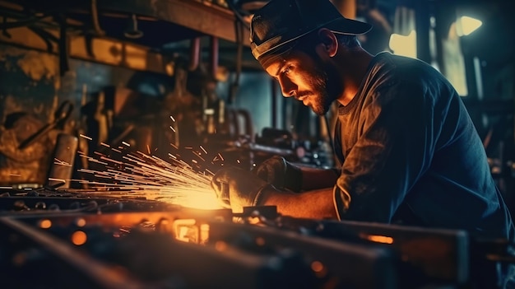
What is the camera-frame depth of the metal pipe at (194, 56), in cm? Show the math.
Opposite edges: (196, 36), (193, 70)
True span across the line of sight ~ 33.9 cm
Apparent span = sqrt((196 - 193)**2 + (70 - 36)**2) = 34 px
Focal length ~ 480 px
Distance = focal length * true span / apparent span = 480 * 33.9 / 34 = 478.6 cm
